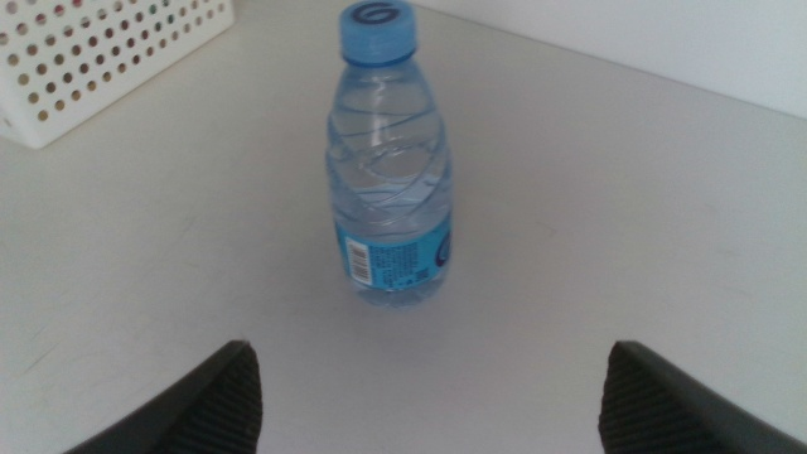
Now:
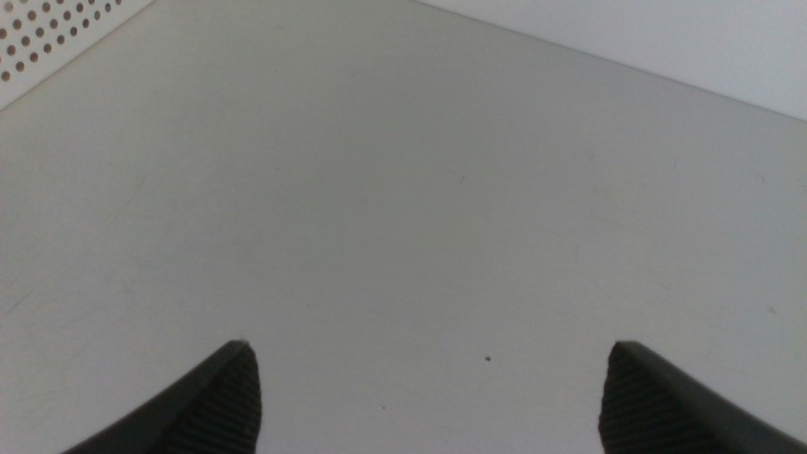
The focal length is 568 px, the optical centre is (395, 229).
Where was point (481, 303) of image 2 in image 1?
[587, 398]
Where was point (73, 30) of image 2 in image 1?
[136, 58]
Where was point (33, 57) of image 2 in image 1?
[90, 85]
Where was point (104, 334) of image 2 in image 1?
[124, 405]
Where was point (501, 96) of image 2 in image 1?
[604, 135]
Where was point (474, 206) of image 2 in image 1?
[575, 267]
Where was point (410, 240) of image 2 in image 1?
[494, 307]
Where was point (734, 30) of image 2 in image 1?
out of view
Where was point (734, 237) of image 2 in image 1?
out of view
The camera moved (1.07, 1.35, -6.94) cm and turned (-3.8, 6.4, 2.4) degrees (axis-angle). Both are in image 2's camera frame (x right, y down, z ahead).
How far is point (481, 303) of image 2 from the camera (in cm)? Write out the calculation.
In image 1: (587, 398)
Lens distortion: small
Without the rotation = (587, 398) rotated by (3.8, -6.4, -2.4) degrees = (522, 347)
Parallax in y = 347 - 303 = 44 px
Pixels from centre = 347 - 229 = 118 px
Depth = (focal length * move down - pixels from centre * move ahead) / parallax = (568 * 1.35 - 118 * (-6.94)) / 44 = (766.8 - (-818.92)) / 44 = 1585.72 / 44 = 36.0 cm
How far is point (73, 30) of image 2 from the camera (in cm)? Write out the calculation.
In image 1: (136, 58)
Lens distortion: small
Without the rotation = (136, 58) rotated by (3.8, -6.4, -2.4) degrees = (39, 17)
Parallax in x = 39 - 73 = -34 px
Pixels from centre = 39 - 395 = -356 px
Depth = (focal length * move right - pixels from centre * move ahead) / parallax = (568 * 1.07 - (-356) * (-6.94)) / (-34) = (607.76 - 2470.64) / (-34) = -1862.88 / (-34) = 54.8 cm
